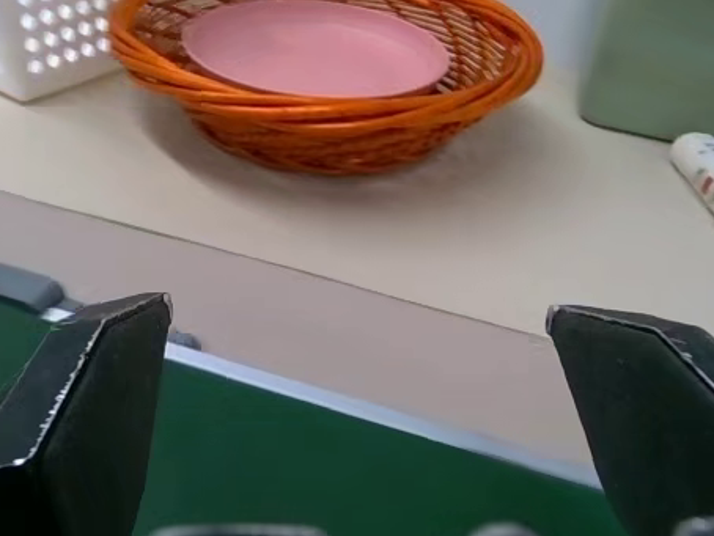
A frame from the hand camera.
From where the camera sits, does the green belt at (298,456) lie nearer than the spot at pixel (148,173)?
Yep.
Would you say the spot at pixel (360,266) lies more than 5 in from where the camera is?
Yep.
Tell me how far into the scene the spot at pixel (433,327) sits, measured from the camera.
About 0.284 m.
